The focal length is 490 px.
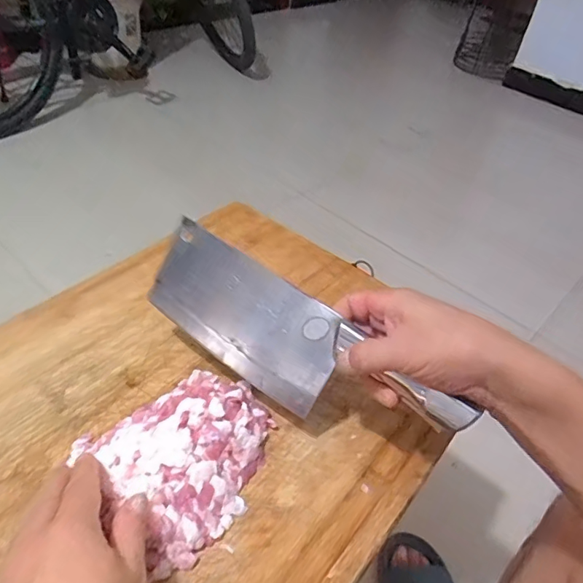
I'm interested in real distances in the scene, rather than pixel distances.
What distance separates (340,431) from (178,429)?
139mm

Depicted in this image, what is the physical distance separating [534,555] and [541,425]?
0.229 m

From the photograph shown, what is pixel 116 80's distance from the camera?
6.802 feet

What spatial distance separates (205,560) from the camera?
345 mm

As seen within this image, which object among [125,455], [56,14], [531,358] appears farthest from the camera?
[56,14]

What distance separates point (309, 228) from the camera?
1587mm

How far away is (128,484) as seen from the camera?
353mm

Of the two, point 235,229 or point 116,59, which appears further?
point 116,59

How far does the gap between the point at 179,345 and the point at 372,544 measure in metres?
0.246

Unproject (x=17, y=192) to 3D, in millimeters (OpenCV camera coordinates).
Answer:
(-778, -280, 1399)

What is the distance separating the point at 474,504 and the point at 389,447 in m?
0.510

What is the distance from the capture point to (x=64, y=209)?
1460 millimetres

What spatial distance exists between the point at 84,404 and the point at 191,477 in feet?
0.411

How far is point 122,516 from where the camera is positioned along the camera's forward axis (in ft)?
1.048

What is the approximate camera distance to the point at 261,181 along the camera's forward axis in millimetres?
1606

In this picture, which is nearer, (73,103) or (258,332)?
(258,332)

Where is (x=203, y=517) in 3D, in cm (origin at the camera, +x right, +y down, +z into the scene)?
(-6.3, 16.1, 35.2)

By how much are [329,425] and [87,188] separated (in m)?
1.322

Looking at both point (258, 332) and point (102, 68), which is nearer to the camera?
point (258, 332)

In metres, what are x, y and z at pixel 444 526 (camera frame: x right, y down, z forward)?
(0.258, 0.395, 0.829)

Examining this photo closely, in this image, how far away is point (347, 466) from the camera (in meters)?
0.406

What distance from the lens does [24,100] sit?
5.952 feet

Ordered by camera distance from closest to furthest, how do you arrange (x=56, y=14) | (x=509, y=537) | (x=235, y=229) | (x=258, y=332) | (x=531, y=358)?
(x=531, y=358)
(x=258, y=332)
(x=235, y=229)
(x=509, y=537)
(x=56, y=14)
